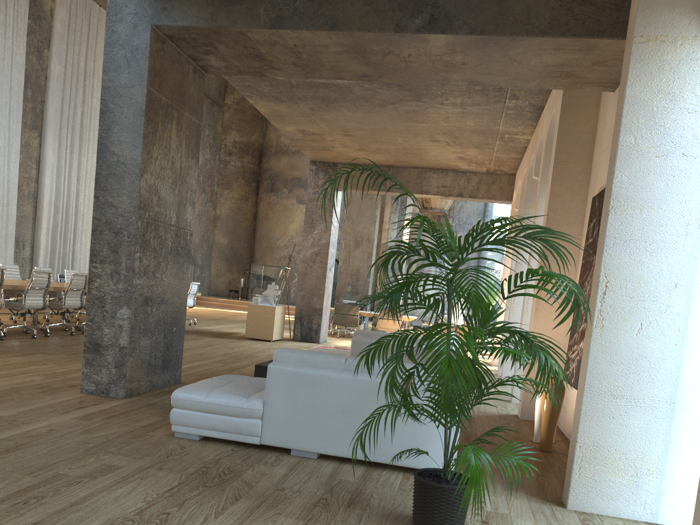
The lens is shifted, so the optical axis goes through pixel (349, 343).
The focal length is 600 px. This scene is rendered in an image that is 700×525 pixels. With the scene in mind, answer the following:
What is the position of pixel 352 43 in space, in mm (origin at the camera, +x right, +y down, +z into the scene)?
(20, -2542, 5084)

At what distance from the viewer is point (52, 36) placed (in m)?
15.8

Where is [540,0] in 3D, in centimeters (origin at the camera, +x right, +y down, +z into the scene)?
(145, -262, 458)

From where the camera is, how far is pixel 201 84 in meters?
6.17

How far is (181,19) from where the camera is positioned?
201 inches

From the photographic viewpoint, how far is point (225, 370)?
7739 millimetres

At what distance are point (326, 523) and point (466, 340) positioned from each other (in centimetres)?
118

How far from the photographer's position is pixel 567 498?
368cm

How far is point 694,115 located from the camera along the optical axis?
11.1 ft

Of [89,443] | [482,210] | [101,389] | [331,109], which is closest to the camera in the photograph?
[89,443]

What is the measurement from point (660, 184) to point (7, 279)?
10704 mm

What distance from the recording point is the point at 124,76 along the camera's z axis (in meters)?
5.23

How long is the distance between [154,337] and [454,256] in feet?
12.2

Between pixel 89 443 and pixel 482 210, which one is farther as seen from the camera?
pixel 482 210

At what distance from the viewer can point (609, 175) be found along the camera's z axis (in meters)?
3.59

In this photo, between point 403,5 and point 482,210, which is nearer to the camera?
point 403,5

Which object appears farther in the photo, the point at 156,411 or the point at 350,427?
the point at 156,411

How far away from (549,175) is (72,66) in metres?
15.3

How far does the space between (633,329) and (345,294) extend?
16522 millimetres

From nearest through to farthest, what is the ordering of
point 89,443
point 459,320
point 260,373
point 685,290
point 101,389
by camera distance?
point 685,290 < point 89,443 < point 101,389 < point 260,373 < point 459,320

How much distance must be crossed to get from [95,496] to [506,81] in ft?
16.1

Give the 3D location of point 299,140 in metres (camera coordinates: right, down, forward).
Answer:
(-0.93, -3.75, 11.08)

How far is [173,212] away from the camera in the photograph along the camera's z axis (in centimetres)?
591
